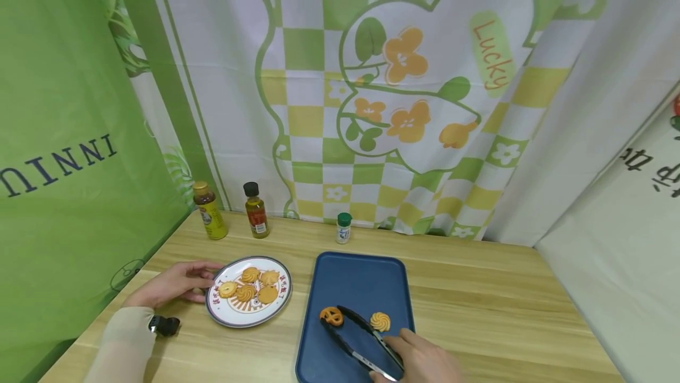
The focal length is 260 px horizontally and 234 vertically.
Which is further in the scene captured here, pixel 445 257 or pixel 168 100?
pixel 445 257

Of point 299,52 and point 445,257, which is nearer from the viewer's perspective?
point 299,52

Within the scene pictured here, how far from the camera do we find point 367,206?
68.9 cm

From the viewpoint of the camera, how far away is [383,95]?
0.477 m

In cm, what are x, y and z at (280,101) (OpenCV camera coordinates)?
(-11.0, -19.7, 50.9)

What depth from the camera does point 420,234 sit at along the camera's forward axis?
747 mm

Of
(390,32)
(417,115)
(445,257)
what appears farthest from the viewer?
(445,257)

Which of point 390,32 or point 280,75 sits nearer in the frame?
point 390,32

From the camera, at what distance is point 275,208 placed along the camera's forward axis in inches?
30.19

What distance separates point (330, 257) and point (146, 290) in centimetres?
37.8

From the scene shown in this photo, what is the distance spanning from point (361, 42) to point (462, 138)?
0.895 ft

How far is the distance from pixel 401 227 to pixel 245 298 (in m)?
0.447

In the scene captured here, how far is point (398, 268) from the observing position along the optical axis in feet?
2.058

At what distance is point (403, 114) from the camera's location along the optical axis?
505 mm

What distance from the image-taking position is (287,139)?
56.5 cm

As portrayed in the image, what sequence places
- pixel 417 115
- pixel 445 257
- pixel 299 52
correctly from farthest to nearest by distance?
1. pixel 445 257
2. pixel 417 115
3. pixel 299 52

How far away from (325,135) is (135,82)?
0.432 metres

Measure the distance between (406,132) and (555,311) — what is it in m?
0.547

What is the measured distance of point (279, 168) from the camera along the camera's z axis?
632 millimetres

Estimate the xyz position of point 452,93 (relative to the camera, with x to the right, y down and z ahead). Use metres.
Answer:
(0.212, -0.197, 0.466)

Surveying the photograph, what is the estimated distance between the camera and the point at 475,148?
0.533 meters

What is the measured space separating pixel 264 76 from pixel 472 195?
21.99 inches

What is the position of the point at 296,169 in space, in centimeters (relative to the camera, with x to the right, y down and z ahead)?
(-9.5, -5.8, 61.7)
